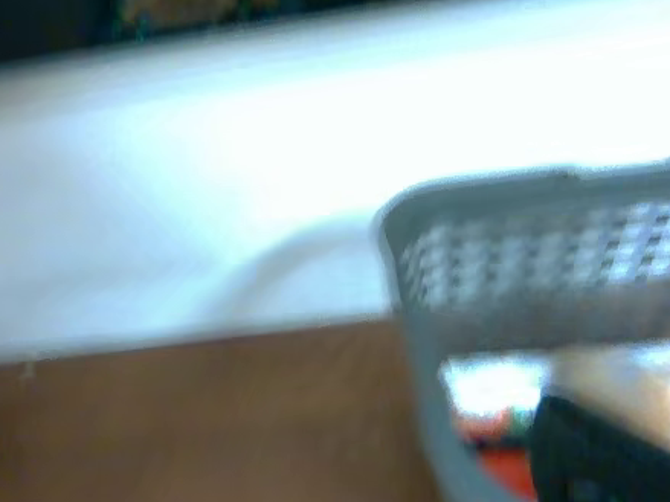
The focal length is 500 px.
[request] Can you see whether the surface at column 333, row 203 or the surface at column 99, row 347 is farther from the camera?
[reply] the surface at column 99, row 347
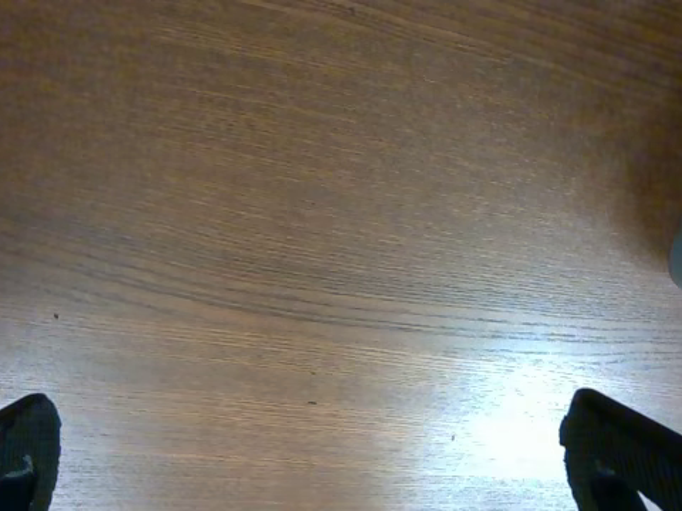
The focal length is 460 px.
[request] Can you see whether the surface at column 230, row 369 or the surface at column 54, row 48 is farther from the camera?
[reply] the surface at column 230, row 369
